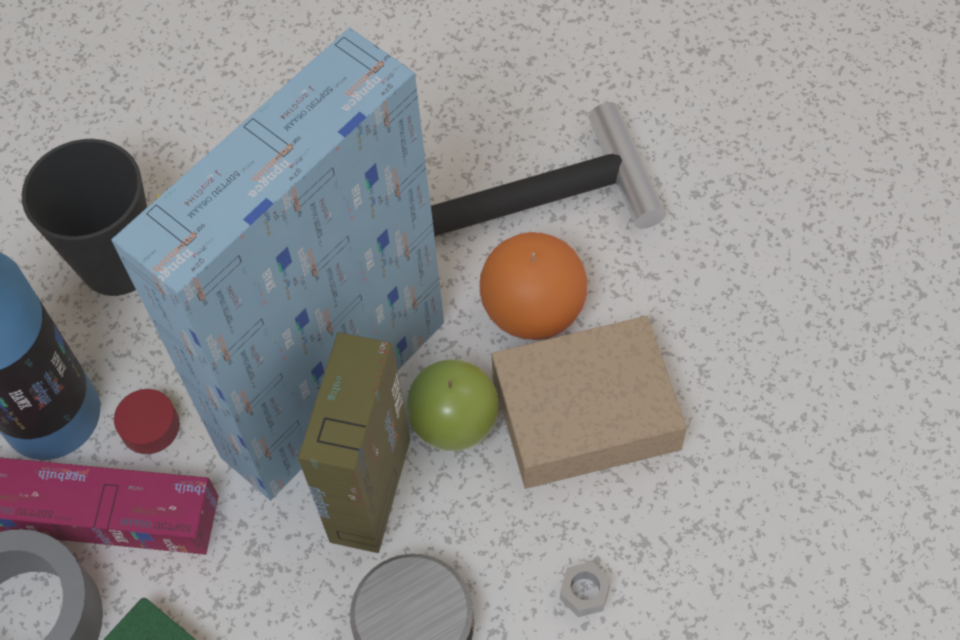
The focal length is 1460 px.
Q1. distance camera the cup located at (x=86, y=205)
Answer in a sentence.
A1. The image puts the cup located at (x=86, y=205) at a depth of 45.4 inches.

Q2. is the nut located at (x=588, y=574) closer than 20 inches to the camera
True or false?
A2. False.

Q3. From where the camera stands, is point (x=389, y=420) or point (x=486, y=211) closer? Answer in a sentence.
A3. For point (x=389, y=420) versus point (x=486, y=211), closer to the camera is point (x=389, y=420).

Q4. Next, the distance between the cup located at (x=86, y=205) and point (x=456, y=438). Answer in a sentence.
A4. From the cup located at (x=86, y=205) to point (x=456, y=438) it is 14.1 inches.

Q5. Report the depth value at the box located at (x=587, y=401). Answer in a sentence.
A5. The camera sees the box located at (x=587, y=401) at a depth of 41.7 inches.

